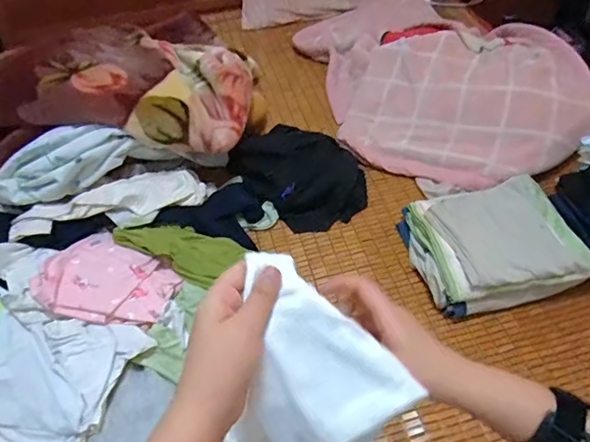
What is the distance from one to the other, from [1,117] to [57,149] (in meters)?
0.172

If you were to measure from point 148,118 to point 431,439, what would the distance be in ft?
2.800

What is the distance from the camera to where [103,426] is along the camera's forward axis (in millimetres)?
831

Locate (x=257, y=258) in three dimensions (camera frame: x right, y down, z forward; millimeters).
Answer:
(-28, 29, 365)

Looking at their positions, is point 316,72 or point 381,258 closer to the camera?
point 381,258

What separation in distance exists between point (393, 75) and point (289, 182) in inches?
17.83

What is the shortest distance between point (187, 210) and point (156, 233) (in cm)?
10.3

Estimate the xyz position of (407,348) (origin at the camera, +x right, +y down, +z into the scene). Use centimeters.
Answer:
(9.1, 10.4, 39.2)

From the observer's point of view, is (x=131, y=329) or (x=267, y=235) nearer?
(x=131, y=329)

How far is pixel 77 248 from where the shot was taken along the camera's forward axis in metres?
1.041

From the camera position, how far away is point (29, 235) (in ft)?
3.512

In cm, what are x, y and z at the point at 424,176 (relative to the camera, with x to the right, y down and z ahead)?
(32.4, -11.1, 121.3)

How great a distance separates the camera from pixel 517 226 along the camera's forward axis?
1.023 meters

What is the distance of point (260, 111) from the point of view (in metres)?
1.422

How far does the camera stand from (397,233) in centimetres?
112.8

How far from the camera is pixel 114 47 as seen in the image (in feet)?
4.111

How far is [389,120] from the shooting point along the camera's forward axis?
1363 mm

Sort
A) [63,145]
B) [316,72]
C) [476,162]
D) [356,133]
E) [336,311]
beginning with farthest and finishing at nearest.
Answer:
[316,72] → [356,133] → [476,162] → [63,145] → [336,311]

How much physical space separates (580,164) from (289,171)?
68.9 cm

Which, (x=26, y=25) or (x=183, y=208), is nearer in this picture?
(x=183, y=208)

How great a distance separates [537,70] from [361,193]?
58.1cm

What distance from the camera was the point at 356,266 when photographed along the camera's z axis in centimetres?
107.4

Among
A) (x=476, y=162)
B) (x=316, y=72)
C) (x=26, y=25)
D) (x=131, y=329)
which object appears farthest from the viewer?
(x=26, y=25)
